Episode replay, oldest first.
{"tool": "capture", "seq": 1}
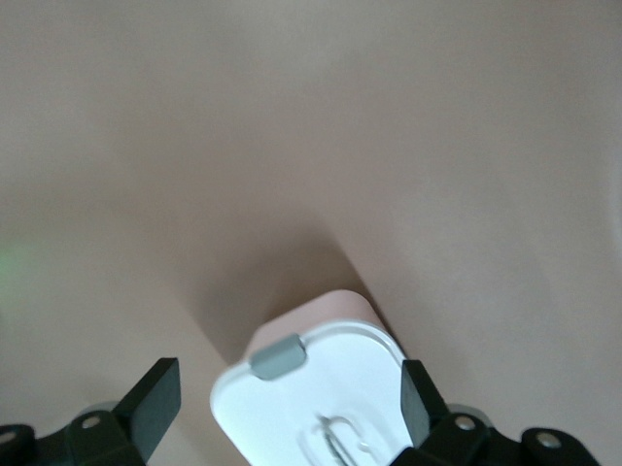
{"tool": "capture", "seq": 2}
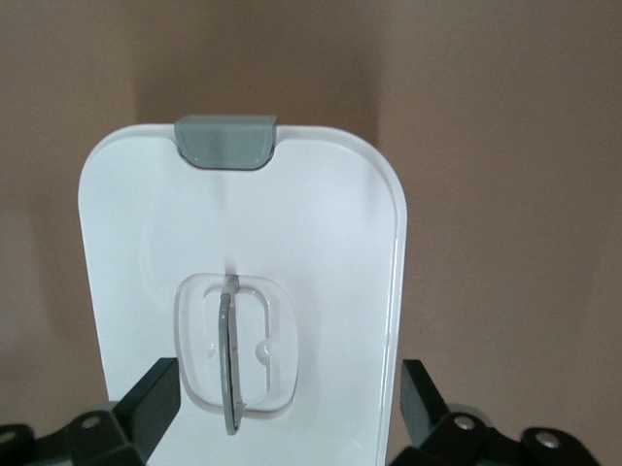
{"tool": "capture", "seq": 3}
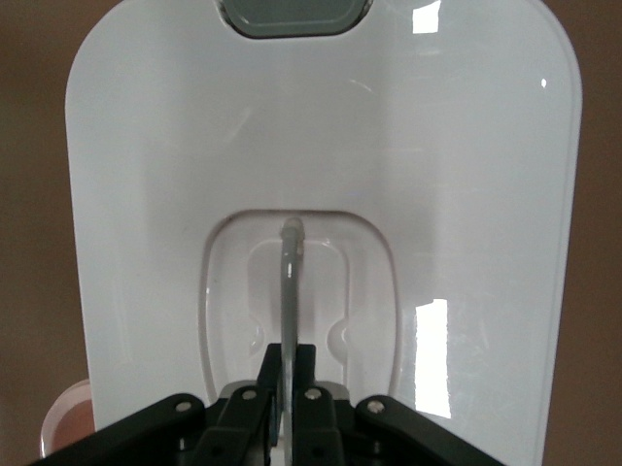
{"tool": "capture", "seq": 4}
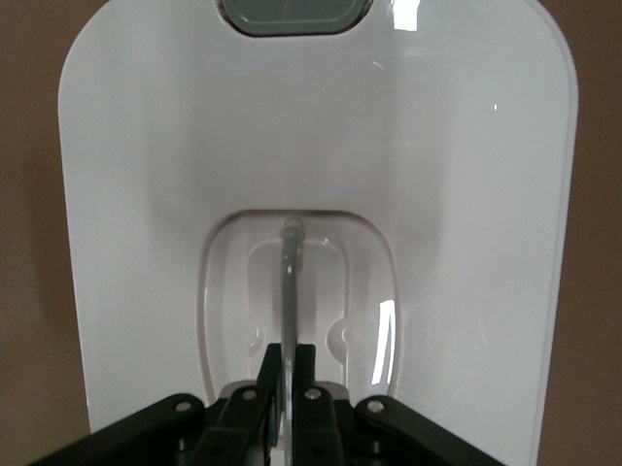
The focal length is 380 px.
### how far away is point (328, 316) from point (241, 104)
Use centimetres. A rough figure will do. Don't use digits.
Eleven centimetres

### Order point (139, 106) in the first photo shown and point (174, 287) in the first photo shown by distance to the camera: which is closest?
Point (139, 106) in the first photo shown

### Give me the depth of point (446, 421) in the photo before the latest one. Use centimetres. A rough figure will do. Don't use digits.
Seventeen centimetres

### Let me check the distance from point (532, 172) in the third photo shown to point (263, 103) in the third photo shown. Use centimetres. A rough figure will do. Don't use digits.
Eleven centimetres

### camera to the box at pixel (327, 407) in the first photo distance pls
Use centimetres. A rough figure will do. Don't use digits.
Forty-three centimetres

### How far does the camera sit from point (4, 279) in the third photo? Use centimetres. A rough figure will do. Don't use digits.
Forty-four centimetres

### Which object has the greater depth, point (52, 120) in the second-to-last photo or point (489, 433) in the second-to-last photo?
Point (52, 120) in the second-to-last photo

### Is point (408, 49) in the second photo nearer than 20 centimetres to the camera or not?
No

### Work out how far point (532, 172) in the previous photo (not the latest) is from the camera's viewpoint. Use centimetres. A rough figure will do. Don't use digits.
Fifteen centimetres

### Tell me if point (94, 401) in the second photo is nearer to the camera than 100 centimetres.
Yes

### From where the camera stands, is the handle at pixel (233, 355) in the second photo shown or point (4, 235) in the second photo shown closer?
The handle at pixel (233, 355) in the second photo shown

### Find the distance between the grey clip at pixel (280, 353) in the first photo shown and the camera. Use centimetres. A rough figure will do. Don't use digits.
Forty centimetres

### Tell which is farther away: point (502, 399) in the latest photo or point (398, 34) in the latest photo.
Point (502, 399) in the latest photo

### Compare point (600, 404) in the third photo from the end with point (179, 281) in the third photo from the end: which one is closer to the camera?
Point (179, 281) in the third photo from the end

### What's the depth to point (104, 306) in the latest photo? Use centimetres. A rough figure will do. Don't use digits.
Twenty centimetres

